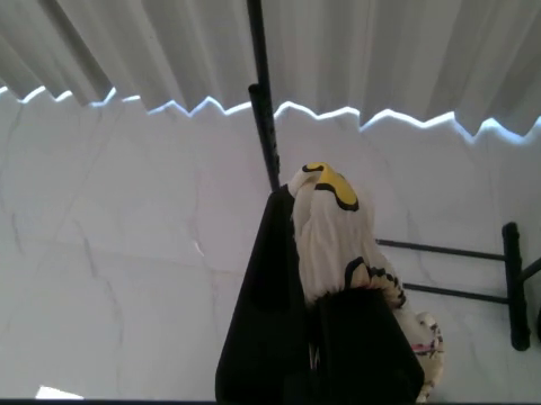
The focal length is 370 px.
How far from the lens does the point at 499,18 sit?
3.490 feet

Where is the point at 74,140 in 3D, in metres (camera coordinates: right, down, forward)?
(-0.877, -0.281, 1.617)

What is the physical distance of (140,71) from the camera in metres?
1.50

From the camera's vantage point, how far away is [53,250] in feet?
4.46

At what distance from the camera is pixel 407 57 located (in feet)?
4.10

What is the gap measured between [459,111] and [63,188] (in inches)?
63.52

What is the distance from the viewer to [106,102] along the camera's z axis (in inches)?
67.24

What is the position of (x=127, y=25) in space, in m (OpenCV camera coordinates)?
(-0.519, -0.648, 1.316)

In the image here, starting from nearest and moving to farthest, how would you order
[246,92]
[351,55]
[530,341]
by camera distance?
[530,341], [351,55], [246,92]

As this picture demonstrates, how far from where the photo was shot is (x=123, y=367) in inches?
44.16

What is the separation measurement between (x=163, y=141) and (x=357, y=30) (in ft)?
2.90

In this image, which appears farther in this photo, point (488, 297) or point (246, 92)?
point (246, 92)

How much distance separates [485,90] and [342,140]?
521 millimetres

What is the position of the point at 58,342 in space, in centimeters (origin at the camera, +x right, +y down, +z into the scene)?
(-69.8, 46.2, 117.7)

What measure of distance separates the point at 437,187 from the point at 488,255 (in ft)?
0.95

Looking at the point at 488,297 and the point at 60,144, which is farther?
the point at 60,144

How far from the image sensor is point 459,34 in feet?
3.69

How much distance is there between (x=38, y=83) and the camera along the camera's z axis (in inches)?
67.79

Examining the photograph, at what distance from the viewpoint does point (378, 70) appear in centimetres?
129.4

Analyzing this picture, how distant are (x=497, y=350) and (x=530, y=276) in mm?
236

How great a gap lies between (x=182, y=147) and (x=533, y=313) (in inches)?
53.59

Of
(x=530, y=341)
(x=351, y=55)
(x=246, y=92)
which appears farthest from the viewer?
(x=246, y=92)
